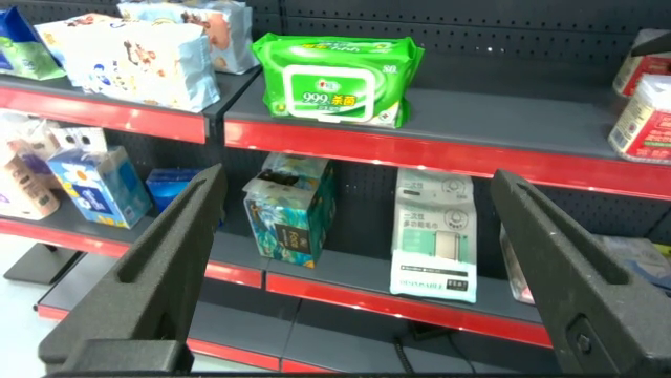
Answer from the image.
> how wide would u say the green wipes pack at <339, 78> is
Give it in cm.
10.6
> What's the minimum gripper opening that fits around the teal box at <96, 174>, in cm?
14.9
> How long would the green wipes pack at <339, 78> be if I held it up to a ruler, in cm?
17.9
> How far would I have to move to get from the green wipes pack at <339, 78> to the teal box at <96, 174> in a straight line, in cm?
57.6
